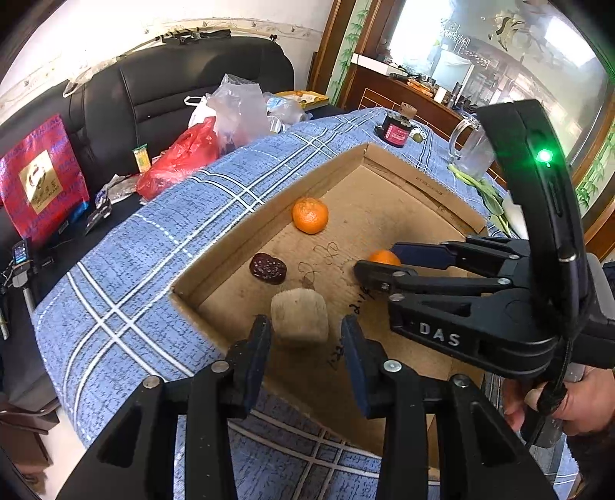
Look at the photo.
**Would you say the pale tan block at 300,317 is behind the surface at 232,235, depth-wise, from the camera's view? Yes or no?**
no

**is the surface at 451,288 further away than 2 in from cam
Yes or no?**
yes

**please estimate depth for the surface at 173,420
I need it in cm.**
5.7 cm

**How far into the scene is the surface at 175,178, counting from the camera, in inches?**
20.0 in

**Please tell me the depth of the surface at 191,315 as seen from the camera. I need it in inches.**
4.4 in

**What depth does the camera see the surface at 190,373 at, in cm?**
11.8 cm

